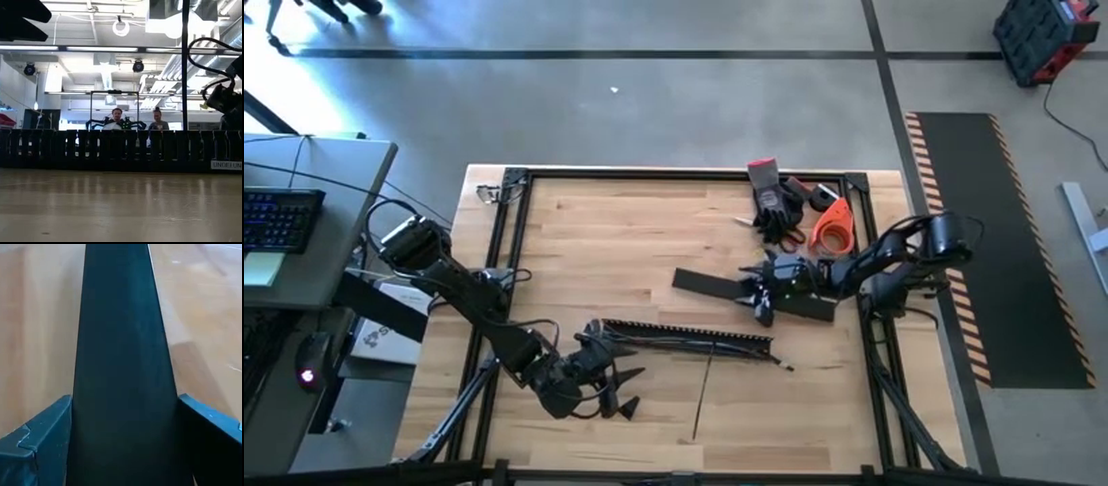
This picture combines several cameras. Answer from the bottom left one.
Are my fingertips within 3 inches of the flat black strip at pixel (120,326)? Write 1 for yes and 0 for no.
1
